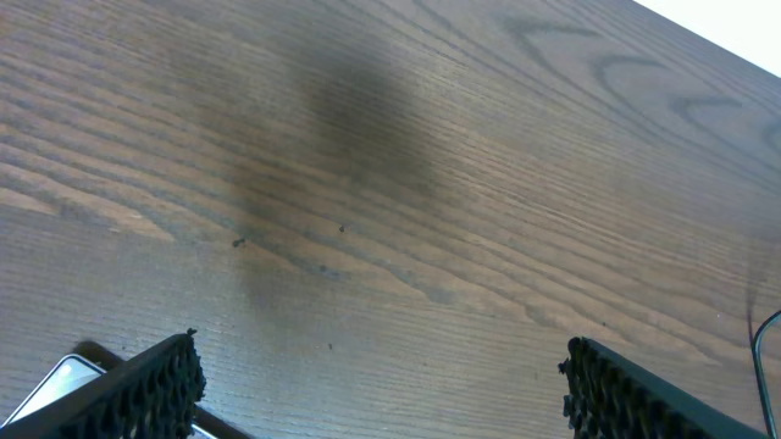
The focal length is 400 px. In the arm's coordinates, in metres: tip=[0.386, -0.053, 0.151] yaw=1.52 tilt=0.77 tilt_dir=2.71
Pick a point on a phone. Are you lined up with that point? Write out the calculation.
Phone: at (75, 371)
Spot straight below the gripper: (302, 335)
Offset right in the picture: about -0.112 m
Offset up in the picture: about -0.018 m
Picture right, in the arm's axes = (cos(yaw), sin(yaw)) = (cos(1.52), sin(1.52)) = (0.051, 0.999)
Picture up, in the arm's axes = (-sin(yaw), cos(yaw)) = (-0.999, 0.051)
Move = offset right * picture right + offset up * picture up = -0.112 * (0.051, 0.999) + (-0.018) * (-0.999, 0.051) = (0.012, -0.113) m
New position = tip + move = (0.386, -0.053) + (0.012, -0.113) = (0.398, -0.166) m
Distance to move = sqrt(0.012^2 + (-0.113)^2) = 0.114 m
Lined up (within 0.02 m)? 0.114 >= 0.02, so no
